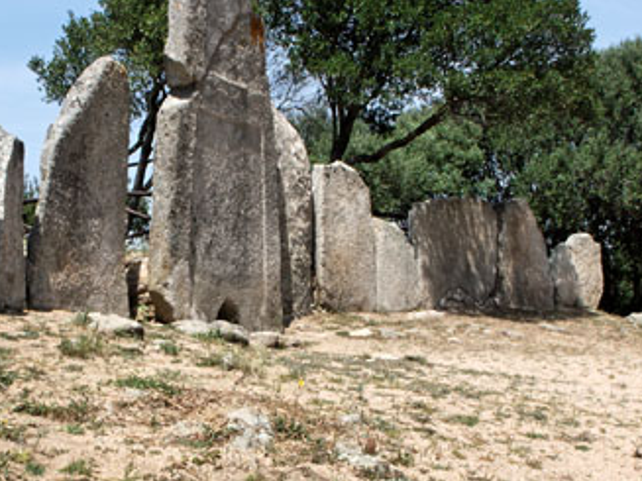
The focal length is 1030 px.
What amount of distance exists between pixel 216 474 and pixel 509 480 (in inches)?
75.5

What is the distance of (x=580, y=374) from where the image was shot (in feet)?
37.5

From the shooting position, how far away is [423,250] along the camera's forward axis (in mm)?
17491

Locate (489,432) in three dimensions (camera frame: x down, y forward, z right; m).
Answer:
(1.39, 7.66, 1.21)

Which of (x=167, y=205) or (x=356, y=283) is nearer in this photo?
(x=167, y=205)

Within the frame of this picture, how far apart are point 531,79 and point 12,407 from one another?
479 inches

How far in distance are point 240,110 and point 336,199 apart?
3.00 m

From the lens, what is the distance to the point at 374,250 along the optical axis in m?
16.3

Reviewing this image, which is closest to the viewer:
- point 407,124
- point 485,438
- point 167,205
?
point 485,438

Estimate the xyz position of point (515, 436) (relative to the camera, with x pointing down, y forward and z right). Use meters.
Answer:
(1.41, 7.64, 1.39)

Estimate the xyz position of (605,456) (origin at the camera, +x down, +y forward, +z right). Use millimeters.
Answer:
(1493, 7421, 1955)

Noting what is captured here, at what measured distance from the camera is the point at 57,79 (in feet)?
72.9

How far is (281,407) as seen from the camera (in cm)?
730

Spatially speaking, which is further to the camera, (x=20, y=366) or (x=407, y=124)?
(x=407, y=124)

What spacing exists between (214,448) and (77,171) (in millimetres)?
5584

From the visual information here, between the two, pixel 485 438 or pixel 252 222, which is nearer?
pixel 485 438

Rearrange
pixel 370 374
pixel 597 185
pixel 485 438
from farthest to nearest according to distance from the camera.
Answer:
1. pixel 597 185
2. pixel 370 374
3. pixel 485 438

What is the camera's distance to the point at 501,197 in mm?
24379

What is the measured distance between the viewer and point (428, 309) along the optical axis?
56.5 feet

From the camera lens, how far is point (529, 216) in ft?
63.8

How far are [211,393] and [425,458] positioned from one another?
1633mm

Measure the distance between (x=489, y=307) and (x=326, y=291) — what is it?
152 inches

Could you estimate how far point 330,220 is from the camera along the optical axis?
1558 cm
